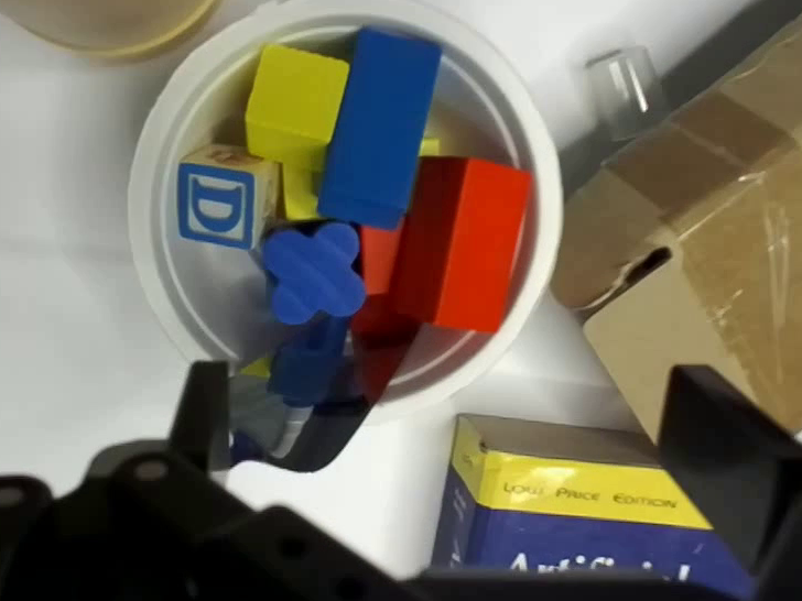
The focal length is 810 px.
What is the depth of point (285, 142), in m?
0.27
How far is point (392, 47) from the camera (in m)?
0.27
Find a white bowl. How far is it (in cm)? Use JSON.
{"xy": [202, 277], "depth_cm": 30.3}
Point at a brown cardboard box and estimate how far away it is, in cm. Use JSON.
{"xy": [775, 242], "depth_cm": 28.5}
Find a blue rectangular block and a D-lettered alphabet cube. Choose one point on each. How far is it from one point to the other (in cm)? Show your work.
Blue rectangular block: pixel (368, 178), depth ≈ 26.2 cm
D-lettered alphabet cube: pixel (226, 178), depth ≈ 27.7 cm
Gap across the image ≈ 4.7 cm
Depth gap = 27.7 − 26.2 = 1.5 cm
Distance = √(gap across the image² + depth gap²) = √(4.7² + 1.5²) = 4.9 cm
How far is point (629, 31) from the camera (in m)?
0.34
